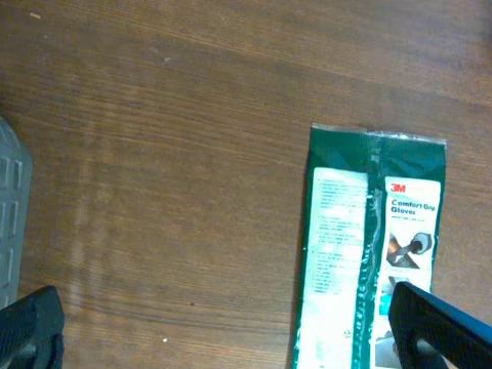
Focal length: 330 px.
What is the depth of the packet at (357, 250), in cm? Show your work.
Real size ≈ 12.8 cm
Edges: (303, 246), (434, 256)
Size in the image = √((434 − 303)² + (256 − 246)²) = 131 px
Distance = focal length × real size / size in the image = 330 × 12.8 / 131 = 32.2 cm
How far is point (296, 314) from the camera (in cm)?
32.1
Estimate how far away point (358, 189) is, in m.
0.319
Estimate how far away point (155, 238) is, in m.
0.314
